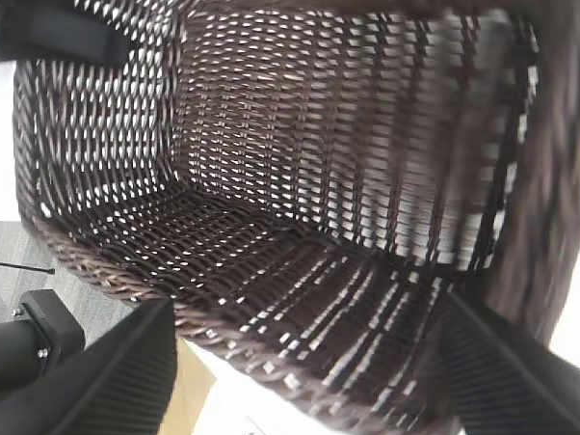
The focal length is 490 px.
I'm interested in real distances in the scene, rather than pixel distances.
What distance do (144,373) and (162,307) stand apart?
0.015 m

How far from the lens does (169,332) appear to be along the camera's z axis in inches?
4.57

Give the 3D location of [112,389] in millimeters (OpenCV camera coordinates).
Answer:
(-30, 29, 86)

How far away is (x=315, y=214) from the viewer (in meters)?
0.328

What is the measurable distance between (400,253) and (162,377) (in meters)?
0.209

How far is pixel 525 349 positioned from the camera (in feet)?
0.296

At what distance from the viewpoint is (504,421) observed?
0.091 m

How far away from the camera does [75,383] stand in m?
0.081

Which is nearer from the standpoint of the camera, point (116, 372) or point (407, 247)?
point (116, 372)

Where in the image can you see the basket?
(277, 263)

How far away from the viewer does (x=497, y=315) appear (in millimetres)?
105

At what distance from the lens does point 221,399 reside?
375mm

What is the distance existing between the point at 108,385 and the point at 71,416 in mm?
13

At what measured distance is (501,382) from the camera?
91 mm

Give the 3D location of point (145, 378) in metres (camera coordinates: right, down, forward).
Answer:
(-0.029, 0.033, 0.102)

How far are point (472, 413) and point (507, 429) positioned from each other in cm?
1.6
